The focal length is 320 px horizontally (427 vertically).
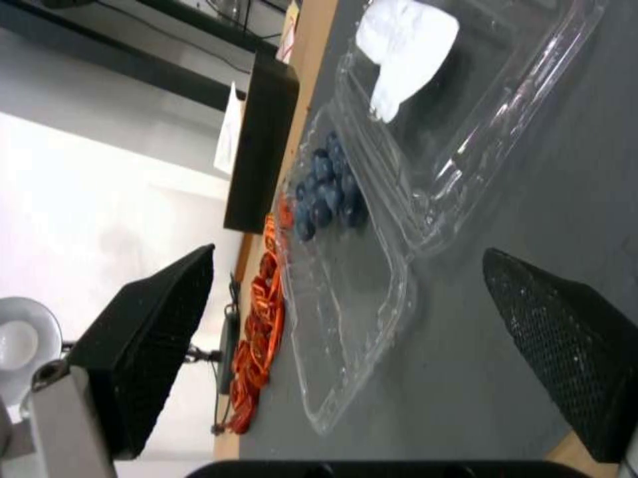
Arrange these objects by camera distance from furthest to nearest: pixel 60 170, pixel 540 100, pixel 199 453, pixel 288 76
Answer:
pixel 199 453, pixel 60 170, pixel 288 76, pixel 540 100

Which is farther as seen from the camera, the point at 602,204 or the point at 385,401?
the point at 385,401

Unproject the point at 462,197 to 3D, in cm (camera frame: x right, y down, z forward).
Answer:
(7.1, -1.7, 16.1)

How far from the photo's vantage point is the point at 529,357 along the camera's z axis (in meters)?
0.097

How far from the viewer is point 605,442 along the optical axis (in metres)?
0.072

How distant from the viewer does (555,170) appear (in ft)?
0.390

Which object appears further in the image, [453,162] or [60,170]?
[60,170]

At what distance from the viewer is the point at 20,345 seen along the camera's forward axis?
49.8cm

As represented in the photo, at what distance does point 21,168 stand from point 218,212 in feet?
1.230

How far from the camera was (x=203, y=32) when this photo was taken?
112.2 centimetres

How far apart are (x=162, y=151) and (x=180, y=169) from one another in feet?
0.179

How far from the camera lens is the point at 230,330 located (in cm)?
73.6

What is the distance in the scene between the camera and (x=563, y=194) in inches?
4.51

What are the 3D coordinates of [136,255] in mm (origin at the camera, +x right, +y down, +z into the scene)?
(-442, 25, 778)

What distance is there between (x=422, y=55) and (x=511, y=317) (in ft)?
0.408

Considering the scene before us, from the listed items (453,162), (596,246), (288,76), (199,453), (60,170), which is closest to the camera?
(596,246)

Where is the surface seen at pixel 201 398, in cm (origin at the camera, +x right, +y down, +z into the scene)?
(-40.2, 39.8, 109.3)

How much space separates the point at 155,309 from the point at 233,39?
124.8cm

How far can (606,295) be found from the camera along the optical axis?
99 mm

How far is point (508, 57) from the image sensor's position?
0.146m

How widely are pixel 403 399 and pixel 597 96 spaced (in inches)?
5.36

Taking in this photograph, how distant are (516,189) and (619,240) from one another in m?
0.040

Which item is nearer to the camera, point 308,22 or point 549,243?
point 549,243
